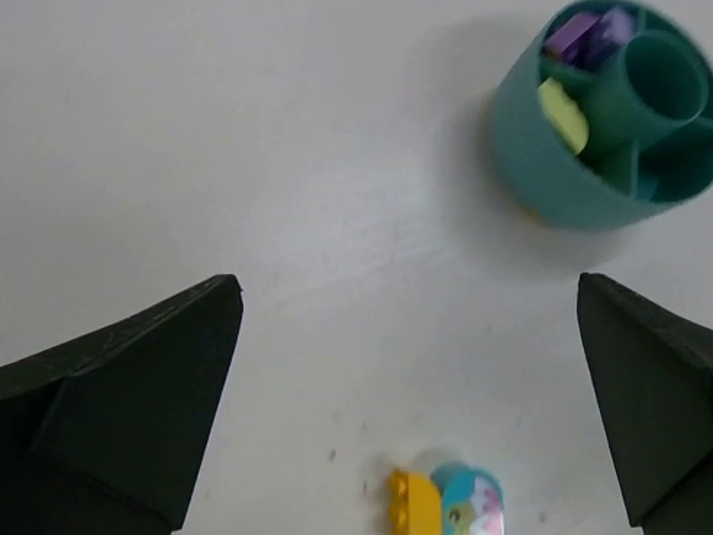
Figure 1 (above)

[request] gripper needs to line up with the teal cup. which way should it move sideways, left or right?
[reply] right
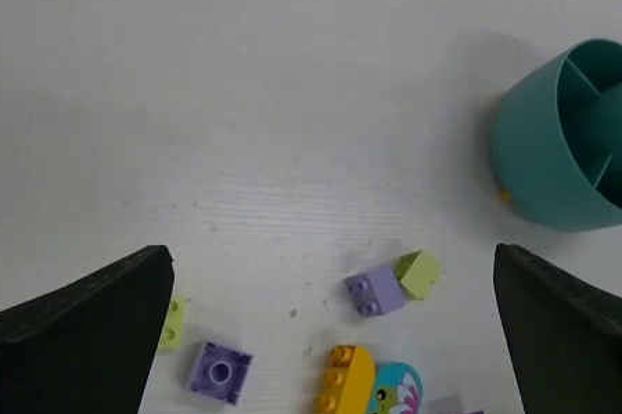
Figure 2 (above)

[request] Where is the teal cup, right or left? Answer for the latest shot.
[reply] right
